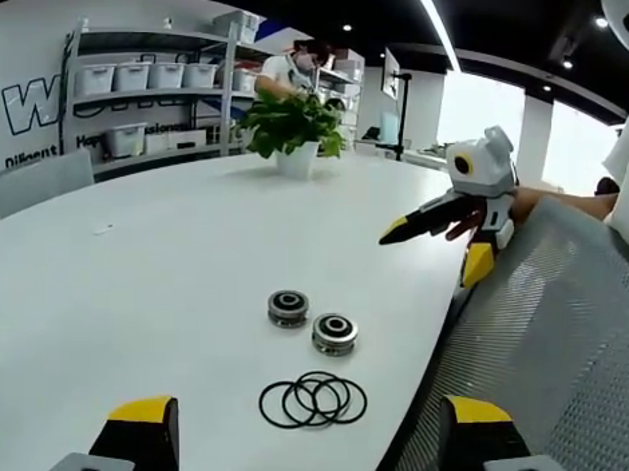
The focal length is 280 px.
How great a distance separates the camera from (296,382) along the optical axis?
20.6 centimetres

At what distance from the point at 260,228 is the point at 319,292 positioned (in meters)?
0.22

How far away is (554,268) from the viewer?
0.643 ft

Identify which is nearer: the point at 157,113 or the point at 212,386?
the point at 212,386

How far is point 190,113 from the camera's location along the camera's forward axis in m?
2.60

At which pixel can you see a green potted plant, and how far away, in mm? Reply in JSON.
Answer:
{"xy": [293, 122], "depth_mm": 865}

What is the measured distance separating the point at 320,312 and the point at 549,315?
23.1 cm

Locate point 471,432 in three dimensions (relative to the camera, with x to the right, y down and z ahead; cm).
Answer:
(5.3, 6.4, 6.6)

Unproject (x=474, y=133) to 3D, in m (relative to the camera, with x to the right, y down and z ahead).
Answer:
(3.036, -2.082, 4.603)

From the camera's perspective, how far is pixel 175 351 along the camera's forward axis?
0.22 m

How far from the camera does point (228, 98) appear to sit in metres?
2.31

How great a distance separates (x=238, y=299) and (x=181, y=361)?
10.7 cm

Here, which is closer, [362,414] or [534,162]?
[362,414]

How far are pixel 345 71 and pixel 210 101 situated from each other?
2.35 metres

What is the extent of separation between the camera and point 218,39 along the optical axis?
2006 millimetres

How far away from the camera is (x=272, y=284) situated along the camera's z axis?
1.114 feet

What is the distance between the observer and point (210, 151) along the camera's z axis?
269.9cm

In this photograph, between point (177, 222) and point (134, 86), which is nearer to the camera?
point (177, 222)
